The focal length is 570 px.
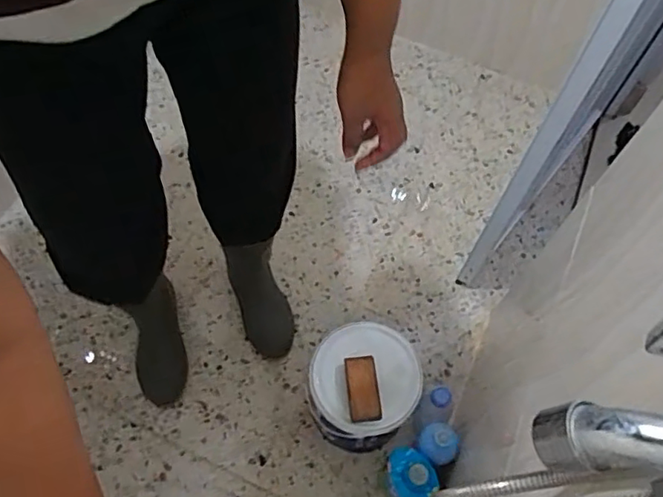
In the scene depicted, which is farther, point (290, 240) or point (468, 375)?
point (290, 240)

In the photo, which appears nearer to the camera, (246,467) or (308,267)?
(246,467)

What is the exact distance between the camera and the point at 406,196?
1338mm

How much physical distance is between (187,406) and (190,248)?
0.346m

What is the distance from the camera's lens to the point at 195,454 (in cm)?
104.0

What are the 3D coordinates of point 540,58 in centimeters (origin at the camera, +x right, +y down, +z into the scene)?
(55.3, -50.1, 150.1)

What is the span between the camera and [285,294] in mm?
1203

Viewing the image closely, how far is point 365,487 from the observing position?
1019mm

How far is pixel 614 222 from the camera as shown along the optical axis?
0.610m

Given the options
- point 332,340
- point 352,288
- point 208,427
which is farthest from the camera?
point 352,288

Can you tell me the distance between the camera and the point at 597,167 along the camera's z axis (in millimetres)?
1415

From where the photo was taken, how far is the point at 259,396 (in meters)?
1.095

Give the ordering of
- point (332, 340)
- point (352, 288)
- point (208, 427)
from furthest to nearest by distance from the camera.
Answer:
point (352, 288), point (208, 427), point (332, 340)

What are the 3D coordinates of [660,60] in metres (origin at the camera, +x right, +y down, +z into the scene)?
(0.744, -0.426, 1.284)

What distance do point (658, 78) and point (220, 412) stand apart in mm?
1261

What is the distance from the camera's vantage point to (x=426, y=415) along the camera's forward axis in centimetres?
102.3

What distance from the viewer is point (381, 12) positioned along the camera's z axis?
0.516 metres

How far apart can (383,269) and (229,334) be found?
0.359m

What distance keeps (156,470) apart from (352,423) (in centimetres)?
40.5

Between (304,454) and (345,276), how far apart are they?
37.8 cm

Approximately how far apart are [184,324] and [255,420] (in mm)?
251

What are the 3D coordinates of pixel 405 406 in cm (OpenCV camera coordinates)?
(11.7, 25.1, 90.0)

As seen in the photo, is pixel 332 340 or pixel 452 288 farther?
pixel 452 288
